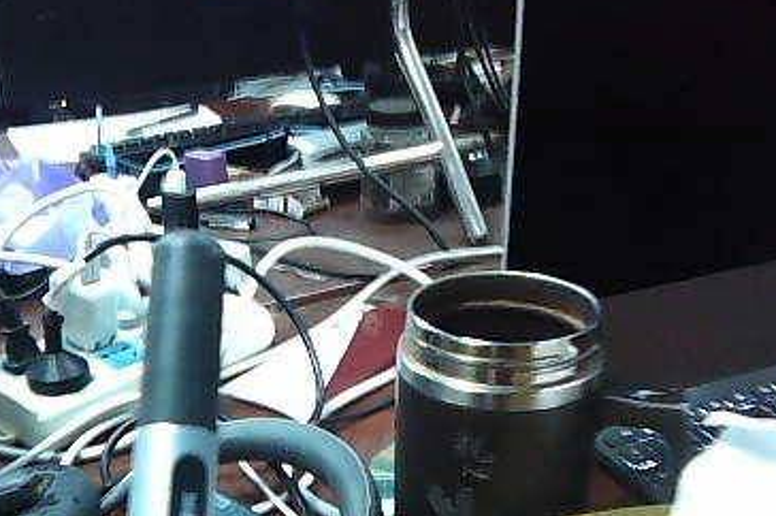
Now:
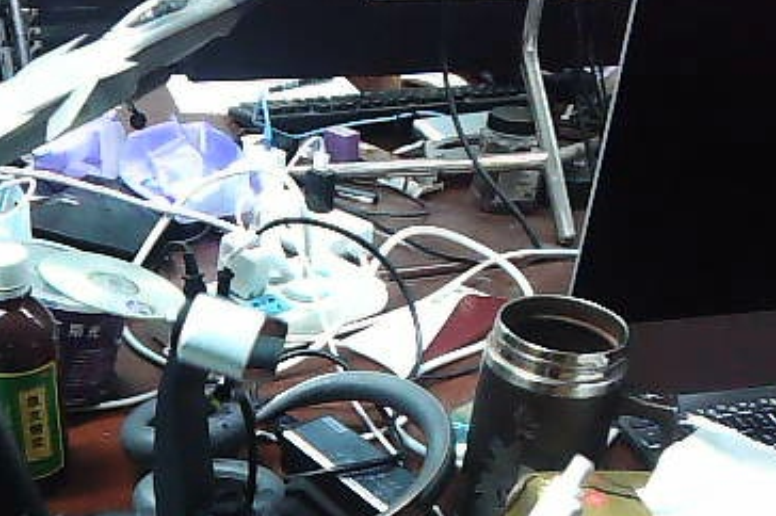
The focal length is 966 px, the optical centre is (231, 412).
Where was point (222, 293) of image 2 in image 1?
[53, 345]
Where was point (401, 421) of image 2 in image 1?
[306, 480]
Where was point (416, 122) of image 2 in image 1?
[290, 140]
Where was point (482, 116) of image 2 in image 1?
[363, 122]
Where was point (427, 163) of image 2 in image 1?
[305, 174]
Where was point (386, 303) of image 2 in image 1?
[274, 337]
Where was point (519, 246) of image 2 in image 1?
[426, 251]
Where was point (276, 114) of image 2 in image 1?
[130, 148]
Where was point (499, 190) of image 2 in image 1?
[393, 193]
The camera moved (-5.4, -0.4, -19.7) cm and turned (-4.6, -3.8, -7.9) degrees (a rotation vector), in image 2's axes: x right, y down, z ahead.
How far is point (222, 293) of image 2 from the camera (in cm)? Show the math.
In image 1: (53, 345)
Lens distortion: small
With the camera's turn undone = (53, 345) rotated by (4.6, 3.8, 7.9) degrees = (133, 248)
Shift in x = 133 - 222 = -89 px
Pixels from centre = 133 - 231 = -98 px
Depth = (focal length * move right - pixels from centre * move ahead) / shift = (966 * (-5.4) - (-98) * (-19.7)) / (-89) = (-5216.4 - 1930.6) / (-89) = -7147 / (-89) = 80.3 cm
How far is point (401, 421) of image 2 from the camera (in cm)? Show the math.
In image 1: (306, 480)
Lens distortion: small
With the camera's turn undone = (306, 480) rotated by (4.6, 3.8, 7.9) degrees = (366, 417)
Shift in x = 366 - 401 = -35 px
Pixels from centre = 366 - 231 = 135 px
Depth = (focal length * move right - pixels from centre * move ahead) / shift = (966 * (-5.4) - 135 * (-19.7)) / (-35) = (-5216.4 - (-2659.5)) / (-35) = -2556.9 / (-35) = 73.1 cm
